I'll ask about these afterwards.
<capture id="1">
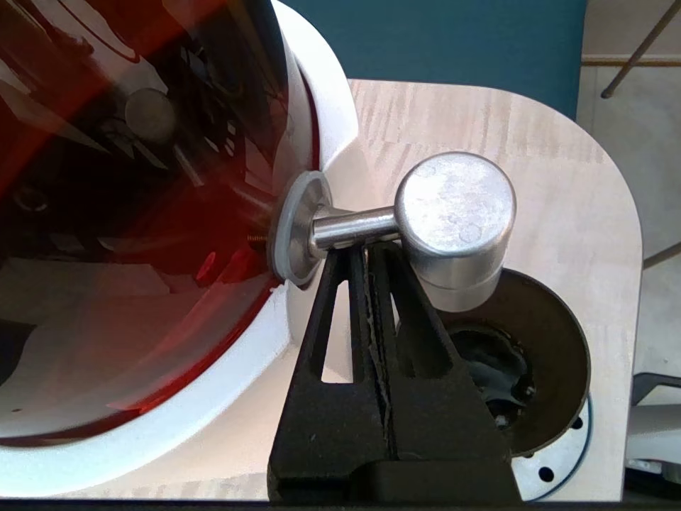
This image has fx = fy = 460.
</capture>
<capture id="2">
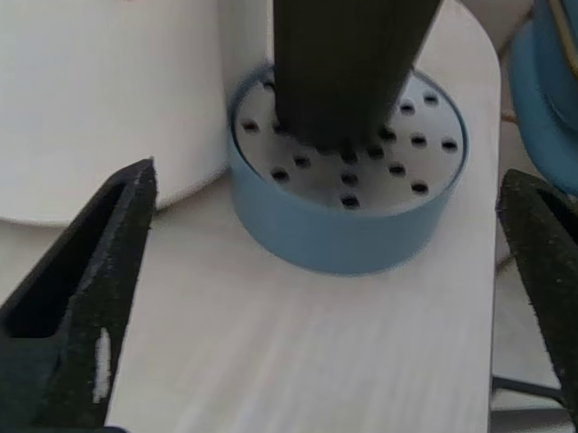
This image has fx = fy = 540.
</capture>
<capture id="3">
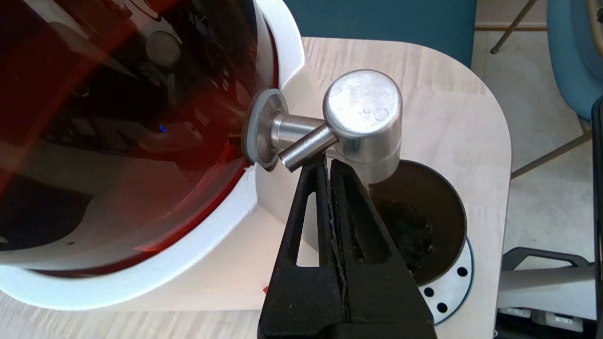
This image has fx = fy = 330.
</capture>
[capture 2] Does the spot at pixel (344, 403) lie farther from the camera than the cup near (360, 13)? Yes.
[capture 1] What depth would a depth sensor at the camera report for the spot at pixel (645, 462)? That's 70.9 cm.
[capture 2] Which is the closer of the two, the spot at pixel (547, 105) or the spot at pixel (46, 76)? Going with the spot at pixel (46, 76).
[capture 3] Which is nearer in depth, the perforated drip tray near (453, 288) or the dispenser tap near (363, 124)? The dispenser tap is closer to the camera.
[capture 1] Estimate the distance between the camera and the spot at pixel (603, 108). The spot at pixel (603, 108) sits about 114.0 cm away.
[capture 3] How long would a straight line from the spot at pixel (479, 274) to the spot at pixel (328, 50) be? Approximately 33.5 cm.
